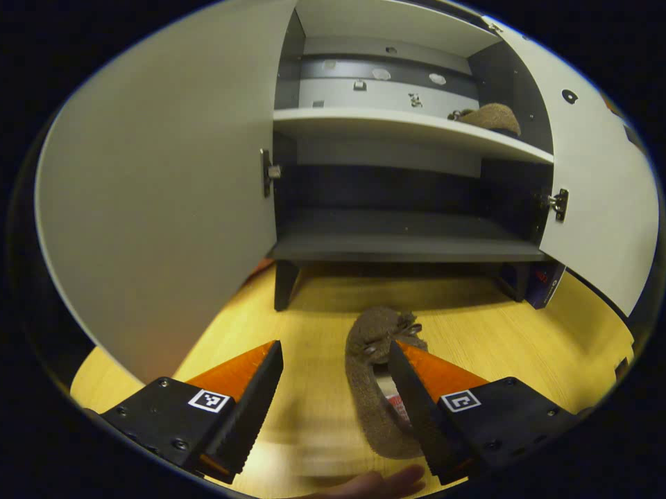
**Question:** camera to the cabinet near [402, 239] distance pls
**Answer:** About 30.6 cm.

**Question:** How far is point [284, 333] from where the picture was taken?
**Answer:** About 28.4 cm.

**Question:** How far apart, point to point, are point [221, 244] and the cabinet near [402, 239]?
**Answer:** About 23.8 cm.

